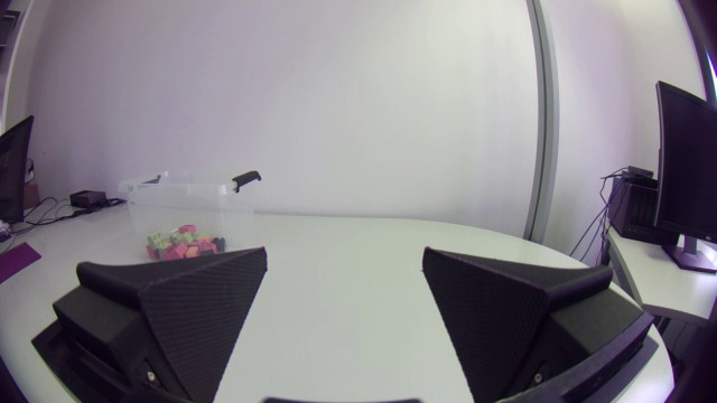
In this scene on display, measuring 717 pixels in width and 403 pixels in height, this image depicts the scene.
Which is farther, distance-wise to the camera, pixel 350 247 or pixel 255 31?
pixel 255 31

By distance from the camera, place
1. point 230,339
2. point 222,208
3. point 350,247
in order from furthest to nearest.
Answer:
point 350,247, point 222,208, point 230,339

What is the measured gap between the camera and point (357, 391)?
0.207 m

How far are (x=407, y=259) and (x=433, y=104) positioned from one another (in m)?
0.494

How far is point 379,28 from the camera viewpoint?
69.6 centimetres

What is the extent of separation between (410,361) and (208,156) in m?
0.834

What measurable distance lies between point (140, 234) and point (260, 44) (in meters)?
0.666

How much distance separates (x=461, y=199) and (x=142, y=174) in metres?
1.230

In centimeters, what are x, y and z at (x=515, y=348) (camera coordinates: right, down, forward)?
(4.0, 3.9, 4.2)

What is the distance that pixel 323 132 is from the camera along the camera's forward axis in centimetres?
76.8

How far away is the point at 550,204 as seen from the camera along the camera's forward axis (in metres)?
0.545

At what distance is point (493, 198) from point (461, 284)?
88.1 cm

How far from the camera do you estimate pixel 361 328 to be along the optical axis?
1.029 feet

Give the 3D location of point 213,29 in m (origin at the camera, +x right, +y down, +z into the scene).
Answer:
(-0.483, -0.570, 0.686)

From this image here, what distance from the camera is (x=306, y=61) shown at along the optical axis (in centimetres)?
72.0

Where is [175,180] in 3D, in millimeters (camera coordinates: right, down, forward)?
(-426, -20, 524)

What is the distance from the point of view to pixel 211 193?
0.349m

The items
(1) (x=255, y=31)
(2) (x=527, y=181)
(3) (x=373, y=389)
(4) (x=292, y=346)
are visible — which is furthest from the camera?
(2) (x=527, y=181)

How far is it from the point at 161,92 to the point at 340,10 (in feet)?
2.355

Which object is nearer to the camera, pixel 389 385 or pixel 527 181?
pixel 389 385

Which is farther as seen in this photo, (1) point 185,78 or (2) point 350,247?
(1) point 185,78

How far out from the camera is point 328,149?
2.553 feet

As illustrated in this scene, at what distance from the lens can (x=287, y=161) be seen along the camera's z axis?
30.95 inches
